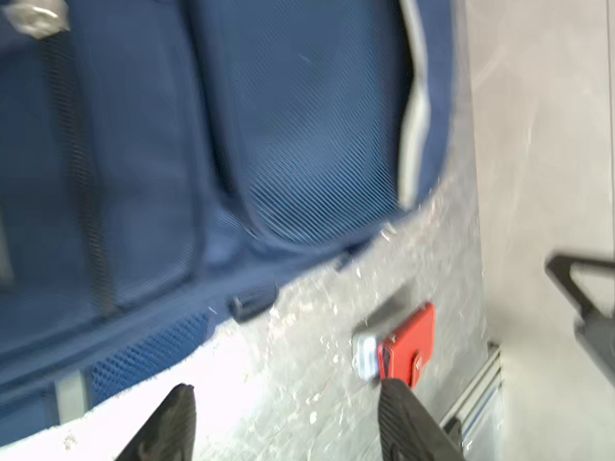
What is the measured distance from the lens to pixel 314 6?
16.4 cm

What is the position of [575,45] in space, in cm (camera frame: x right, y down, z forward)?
(43.6, -28.4, 57.8)

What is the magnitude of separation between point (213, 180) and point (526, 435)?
2.850 ft

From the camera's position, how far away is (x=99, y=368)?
162 millimetres

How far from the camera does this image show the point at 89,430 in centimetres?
20.3

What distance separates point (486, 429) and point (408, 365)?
396 mm

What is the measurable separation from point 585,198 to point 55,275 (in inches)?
29.12

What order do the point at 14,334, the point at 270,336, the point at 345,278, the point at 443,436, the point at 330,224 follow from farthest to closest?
the point at 345,278 → the point at 270,336 → the point at 330,224 → the point at 14,334 → the point at 443,436

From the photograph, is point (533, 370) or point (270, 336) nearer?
point (270, 336)

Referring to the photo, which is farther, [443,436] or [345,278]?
[345,278]

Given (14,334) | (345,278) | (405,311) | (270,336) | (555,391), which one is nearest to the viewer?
(14,334)

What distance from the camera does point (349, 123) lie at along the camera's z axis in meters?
0.176

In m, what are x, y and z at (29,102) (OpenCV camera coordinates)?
(-0.090, -0.039, 0.105)

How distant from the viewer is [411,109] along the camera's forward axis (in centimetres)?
19.8

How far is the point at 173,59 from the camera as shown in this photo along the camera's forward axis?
0.428 feet

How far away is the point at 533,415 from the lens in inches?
28.68

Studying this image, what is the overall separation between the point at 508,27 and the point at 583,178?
0.919 feet

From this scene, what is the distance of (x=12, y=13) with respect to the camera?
0.329 feet

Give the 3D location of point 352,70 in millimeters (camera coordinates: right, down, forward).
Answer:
(23, -78, 177)

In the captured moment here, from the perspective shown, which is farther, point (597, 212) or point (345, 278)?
point (597, 212)

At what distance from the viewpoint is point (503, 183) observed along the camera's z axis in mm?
682

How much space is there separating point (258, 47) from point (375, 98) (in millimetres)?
71

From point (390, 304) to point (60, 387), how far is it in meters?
0.353
